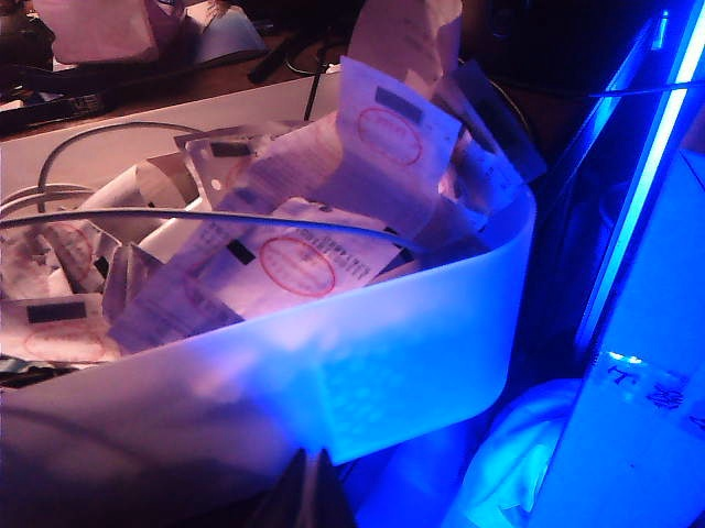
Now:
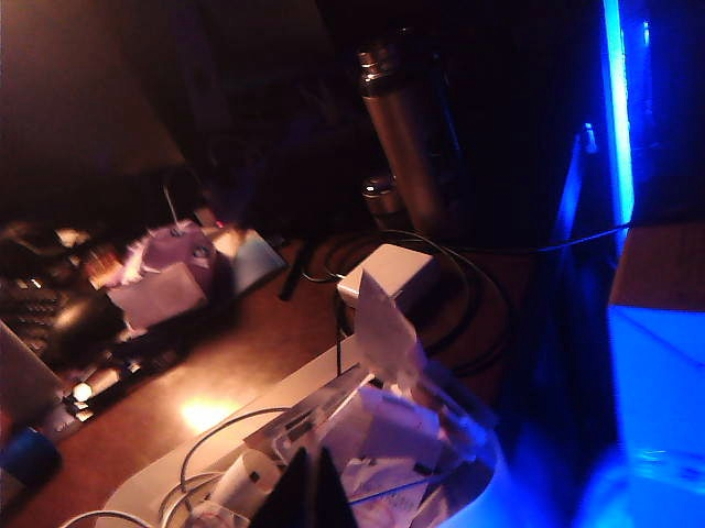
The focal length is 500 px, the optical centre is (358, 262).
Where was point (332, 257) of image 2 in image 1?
[325, 54]
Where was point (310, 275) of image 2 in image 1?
[294, 66]
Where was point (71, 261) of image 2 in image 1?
out of view
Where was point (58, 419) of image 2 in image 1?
out of view
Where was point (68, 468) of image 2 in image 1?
out of view
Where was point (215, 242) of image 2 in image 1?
[189, 7]
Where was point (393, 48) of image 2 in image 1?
out of view
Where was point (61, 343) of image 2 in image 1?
out of view
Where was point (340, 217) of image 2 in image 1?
[350, 19]
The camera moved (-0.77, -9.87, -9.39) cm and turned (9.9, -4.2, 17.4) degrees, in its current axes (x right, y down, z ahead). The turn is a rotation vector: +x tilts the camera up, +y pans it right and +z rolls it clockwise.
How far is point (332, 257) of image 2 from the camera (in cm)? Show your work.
Same point in image 1: (325, 54)
Lens distortion: small
With the camera's turn undone = (325, 54) rotated by (-9.9, 4.2, -17.4) degrees = (317, 162)
Shift in y = 162 - 257 = -95 px
Pixels from centre = 162 - 262 = -100 px
Depth = (focal length * move down - pixels from centre * move ahead) / shift = (500 * (-9.87) - (-100) * (-9.39)) / (-95) = (-4935 - 939) / (-95) = -5874 / (-95) = 61.8 cm
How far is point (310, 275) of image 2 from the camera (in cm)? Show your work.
Same point in image 1: (294, 66)
Lens distortion: small
With the camera's turn undone = (294, 66) rotated by (-9.9, 4.2, -17.4) degrees = (293, 181)
Shift in y = 181 - 275 = -94 px
Pixels from centre = 181 - 262 = -81 px
Depth = (focal length * move down - pixels from centre * move ahead) / shift = (500 * (-9.87) - (-81) * (-9.39)) / (-94) = (-4935 - 760.59) / (-94) = -5695.59 / (-94) = 60.6 cm
